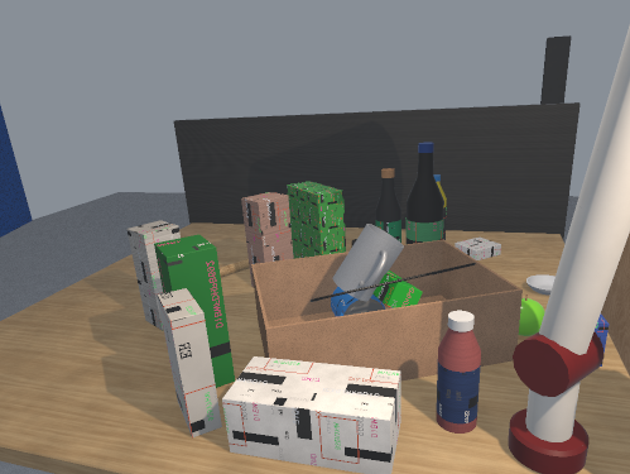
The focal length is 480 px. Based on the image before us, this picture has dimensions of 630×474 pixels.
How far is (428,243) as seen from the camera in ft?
3.058

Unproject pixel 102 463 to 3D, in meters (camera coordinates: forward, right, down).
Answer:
(0.579, -0.261, 0.279)

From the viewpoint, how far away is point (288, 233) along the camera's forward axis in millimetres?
1042

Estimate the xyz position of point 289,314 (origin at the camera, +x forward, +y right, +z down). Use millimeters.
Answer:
(915, -49, 149)

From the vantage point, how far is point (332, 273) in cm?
90.9

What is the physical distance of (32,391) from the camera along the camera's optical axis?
0.740m

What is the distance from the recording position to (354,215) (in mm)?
1472

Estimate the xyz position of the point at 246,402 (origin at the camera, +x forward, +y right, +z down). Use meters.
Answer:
(0.549, -0.079, 0.193)

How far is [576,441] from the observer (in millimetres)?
512

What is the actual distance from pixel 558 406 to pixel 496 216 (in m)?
0.908

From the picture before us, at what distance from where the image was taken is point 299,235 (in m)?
1.086

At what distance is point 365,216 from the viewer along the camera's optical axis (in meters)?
1.462

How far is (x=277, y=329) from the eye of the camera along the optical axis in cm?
63.6

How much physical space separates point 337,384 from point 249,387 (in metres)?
0.108

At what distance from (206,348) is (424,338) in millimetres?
311
